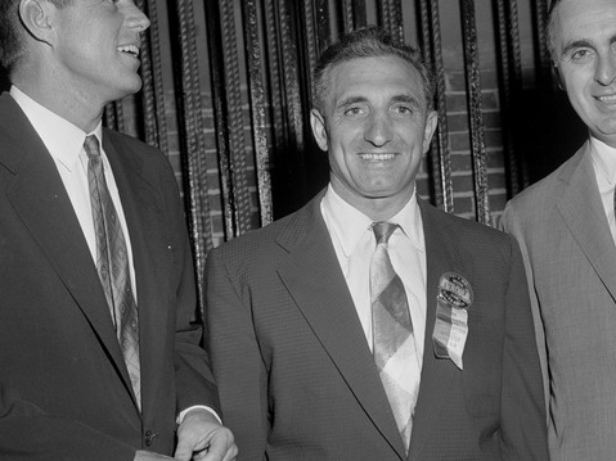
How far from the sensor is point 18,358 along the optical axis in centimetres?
177

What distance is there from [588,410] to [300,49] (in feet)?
5.60

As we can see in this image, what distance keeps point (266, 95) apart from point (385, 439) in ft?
6.13

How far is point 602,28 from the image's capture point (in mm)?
2125

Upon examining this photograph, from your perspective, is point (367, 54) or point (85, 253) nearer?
point (85, 253)

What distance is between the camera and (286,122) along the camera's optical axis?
3.22 meters

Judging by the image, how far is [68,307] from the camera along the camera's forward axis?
177 cm

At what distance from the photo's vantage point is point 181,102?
361cm

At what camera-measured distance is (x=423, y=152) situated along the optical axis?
2093 millimetres

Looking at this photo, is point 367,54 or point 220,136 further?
point 220,136

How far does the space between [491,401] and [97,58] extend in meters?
0.95

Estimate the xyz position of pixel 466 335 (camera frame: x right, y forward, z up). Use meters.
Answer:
(0.29, 1.95, -0.20)

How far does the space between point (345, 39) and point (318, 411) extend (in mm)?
762

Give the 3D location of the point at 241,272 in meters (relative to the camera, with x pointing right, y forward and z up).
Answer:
(-0.13, 1.99, -0.08)

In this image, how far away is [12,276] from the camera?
5.79ft

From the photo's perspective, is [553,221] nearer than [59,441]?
No

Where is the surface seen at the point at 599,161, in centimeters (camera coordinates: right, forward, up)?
(59, 213, 14)

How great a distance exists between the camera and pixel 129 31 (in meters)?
1.95

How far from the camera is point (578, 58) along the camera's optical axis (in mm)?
2149

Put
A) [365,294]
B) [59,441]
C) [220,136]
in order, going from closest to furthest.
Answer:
1. [59,441]
2. [365,294]
3. [220,136]

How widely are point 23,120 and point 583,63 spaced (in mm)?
1095

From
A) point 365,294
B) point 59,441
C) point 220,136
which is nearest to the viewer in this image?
point 59,441

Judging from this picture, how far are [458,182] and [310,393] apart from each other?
8.00 feet
